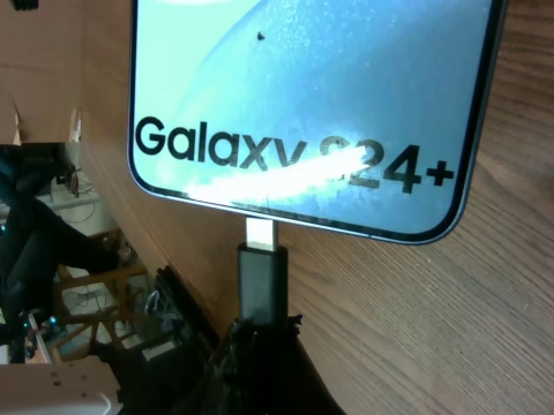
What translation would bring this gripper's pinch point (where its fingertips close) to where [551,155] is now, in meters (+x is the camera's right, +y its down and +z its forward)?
(0.159, -0.064, 0.120)

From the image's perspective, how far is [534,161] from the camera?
0.725ft

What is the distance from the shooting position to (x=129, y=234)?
0.67 meters

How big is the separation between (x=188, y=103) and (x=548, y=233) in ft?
0.76

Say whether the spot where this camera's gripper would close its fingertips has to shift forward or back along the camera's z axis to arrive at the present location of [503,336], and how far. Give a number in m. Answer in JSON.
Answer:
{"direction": "forward", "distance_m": 0.153}

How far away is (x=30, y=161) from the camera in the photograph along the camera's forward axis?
2668 mm

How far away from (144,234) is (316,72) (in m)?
0.60

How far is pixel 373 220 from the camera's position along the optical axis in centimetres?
7.1

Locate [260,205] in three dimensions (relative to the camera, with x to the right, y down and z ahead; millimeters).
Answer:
(-4, 0, 80)

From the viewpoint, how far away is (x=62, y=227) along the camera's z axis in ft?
5.58

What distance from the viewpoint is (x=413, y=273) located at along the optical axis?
0.944 feet

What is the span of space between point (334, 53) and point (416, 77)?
0.051 feet

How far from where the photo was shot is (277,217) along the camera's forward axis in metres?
0.08

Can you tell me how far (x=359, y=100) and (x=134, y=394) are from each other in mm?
410

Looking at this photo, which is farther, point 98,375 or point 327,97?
point 98,375

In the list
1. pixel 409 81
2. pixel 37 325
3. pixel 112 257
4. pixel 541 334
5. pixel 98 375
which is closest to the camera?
pixel 409 81

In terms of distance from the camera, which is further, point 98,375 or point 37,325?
point 37,325

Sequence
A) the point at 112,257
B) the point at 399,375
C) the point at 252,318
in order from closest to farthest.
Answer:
the point at 252,318
the point at 399,375
the point at 112,257

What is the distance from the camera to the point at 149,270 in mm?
630

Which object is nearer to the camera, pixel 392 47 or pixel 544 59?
pixel 392 47

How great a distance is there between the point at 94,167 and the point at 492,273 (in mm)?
729

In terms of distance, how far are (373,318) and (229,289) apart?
0.21m

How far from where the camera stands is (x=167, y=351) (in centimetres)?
46.3

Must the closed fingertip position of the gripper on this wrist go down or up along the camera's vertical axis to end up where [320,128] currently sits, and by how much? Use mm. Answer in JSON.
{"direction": "up", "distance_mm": 50}

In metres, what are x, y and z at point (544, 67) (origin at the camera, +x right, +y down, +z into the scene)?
(0.151, -0.079, 0.211)

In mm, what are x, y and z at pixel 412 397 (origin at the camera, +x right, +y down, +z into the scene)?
(110, 154, 305)

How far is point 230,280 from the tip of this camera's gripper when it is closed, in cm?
37.8
